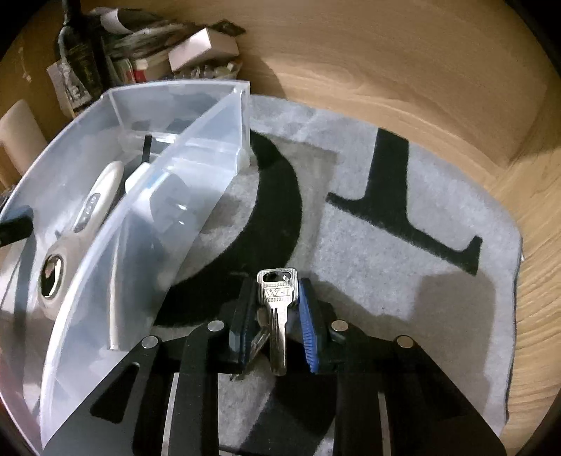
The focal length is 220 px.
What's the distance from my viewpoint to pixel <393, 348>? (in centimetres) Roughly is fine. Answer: 6 centimetres
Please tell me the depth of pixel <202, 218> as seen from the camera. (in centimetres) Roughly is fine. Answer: 14 centimetres
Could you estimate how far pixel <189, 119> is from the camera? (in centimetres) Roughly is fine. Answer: 15 centimetres
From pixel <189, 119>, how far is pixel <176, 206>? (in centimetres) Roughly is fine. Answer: 10 centimetres
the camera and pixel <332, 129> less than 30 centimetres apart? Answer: yes
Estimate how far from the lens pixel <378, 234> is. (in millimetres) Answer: 151 millimetres
